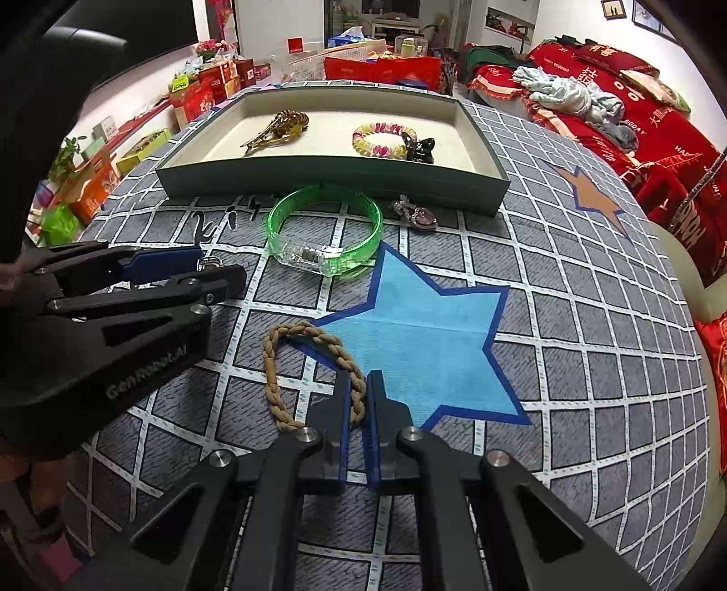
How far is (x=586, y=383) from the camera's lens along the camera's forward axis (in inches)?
5.00

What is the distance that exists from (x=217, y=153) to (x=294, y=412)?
0.274 metres

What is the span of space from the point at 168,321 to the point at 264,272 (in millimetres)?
87

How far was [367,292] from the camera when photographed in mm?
154

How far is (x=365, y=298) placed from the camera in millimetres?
152

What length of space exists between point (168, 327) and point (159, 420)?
80 millimetres

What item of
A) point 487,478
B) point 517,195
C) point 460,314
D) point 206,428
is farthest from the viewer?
point 517,195

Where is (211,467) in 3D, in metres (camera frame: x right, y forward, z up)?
(-0.041, 0.062, -0.044)

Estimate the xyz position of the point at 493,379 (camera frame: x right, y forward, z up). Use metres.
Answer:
(0.072, 0.130, -0.036)

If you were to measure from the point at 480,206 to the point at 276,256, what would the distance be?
15.2cm

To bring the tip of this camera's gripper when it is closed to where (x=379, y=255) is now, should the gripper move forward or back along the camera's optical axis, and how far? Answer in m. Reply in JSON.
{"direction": "forward", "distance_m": 0.039}

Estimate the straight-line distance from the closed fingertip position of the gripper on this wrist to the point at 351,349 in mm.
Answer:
20

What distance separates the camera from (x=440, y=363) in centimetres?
13.5

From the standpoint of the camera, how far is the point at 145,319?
0.074 metres

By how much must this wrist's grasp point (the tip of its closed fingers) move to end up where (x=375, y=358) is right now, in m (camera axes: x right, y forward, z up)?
(0.008, 0.007, 0.013)

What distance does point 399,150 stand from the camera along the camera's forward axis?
0.220m

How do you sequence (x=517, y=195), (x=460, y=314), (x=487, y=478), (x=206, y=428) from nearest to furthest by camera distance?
(x=487, y=478) < (x=206, y=428) < (x=460, y=314) < (x=517, y=195)

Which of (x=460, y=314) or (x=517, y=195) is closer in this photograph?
(x=460, y=314)

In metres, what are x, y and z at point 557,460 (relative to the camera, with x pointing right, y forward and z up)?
(0.109, 0.105, -0.081)

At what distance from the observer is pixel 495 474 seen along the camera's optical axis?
2.32 inches

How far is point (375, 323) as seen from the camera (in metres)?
0.145

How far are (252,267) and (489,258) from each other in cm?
15.4

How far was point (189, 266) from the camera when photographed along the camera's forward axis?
0.490ft

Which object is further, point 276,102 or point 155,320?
point 276,102

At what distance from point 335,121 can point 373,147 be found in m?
0.094

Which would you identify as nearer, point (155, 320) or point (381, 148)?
point (155, 320)

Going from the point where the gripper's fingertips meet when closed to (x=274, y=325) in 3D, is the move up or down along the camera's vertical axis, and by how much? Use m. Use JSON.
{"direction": "up", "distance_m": 0.029}
